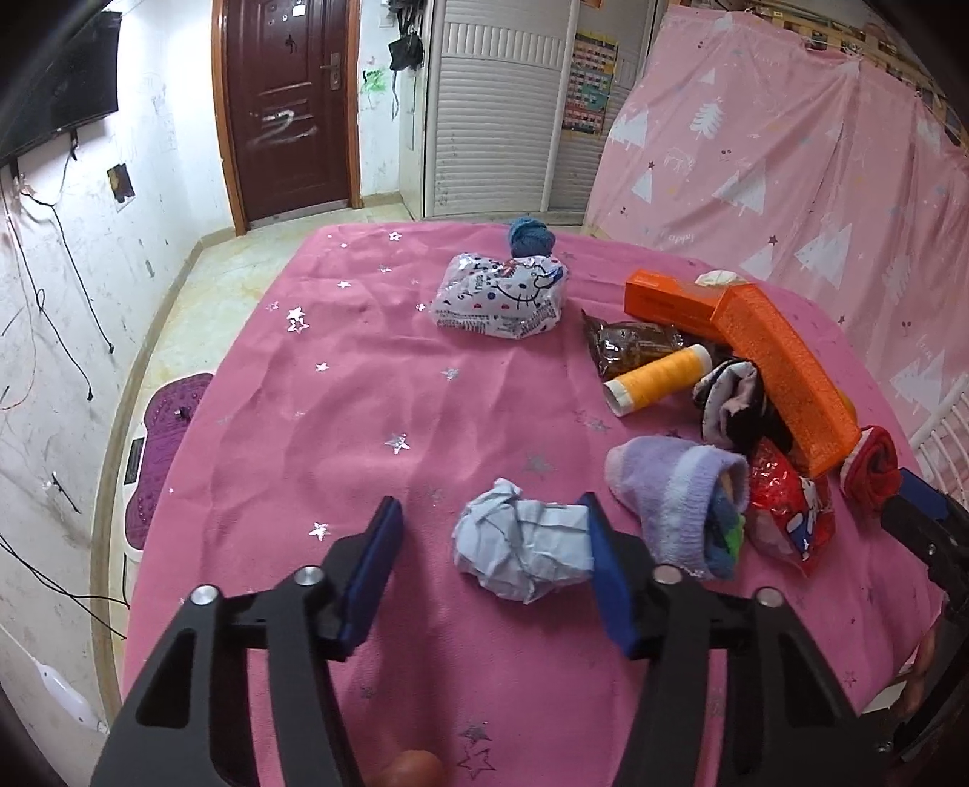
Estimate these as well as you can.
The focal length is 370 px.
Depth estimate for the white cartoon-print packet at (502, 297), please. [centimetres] 18.4 cm
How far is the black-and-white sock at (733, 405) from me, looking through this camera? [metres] 0.119 m
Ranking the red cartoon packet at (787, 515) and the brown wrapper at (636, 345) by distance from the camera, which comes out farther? the brown wrapper
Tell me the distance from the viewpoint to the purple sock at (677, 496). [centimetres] 10.1 cm
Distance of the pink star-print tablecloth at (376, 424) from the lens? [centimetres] 14.7 cm
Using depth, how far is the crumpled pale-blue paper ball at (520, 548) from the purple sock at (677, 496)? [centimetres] 5.1 cm
